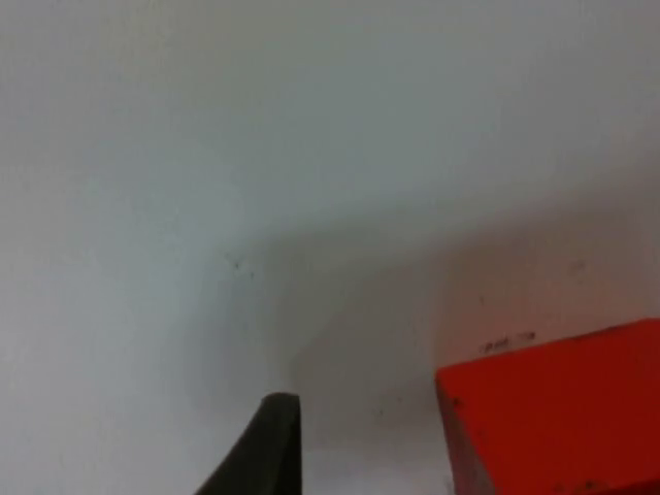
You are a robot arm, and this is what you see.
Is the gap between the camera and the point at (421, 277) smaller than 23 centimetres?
yep
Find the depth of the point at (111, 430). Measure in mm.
around 125 millimetres
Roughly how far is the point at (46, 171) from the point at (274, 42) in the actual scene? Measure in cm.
around 4.6 centimetres
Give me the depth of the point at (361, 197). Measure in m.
around 0.118 metres
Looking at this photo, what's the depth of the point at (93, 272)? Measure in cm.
around 11.7 centimetres
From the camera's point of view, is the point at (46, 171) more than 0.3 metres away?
nope
